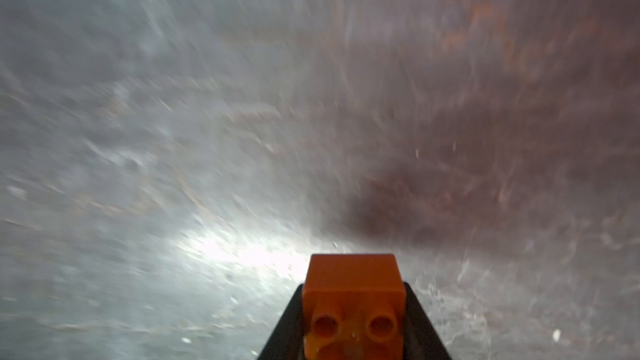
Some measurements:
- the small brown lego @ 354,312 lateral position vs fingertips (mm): right 3
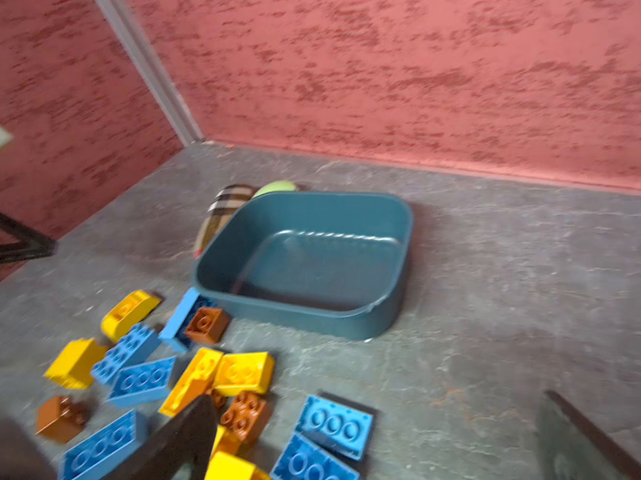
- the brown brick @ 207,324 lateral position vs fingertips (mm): left 181
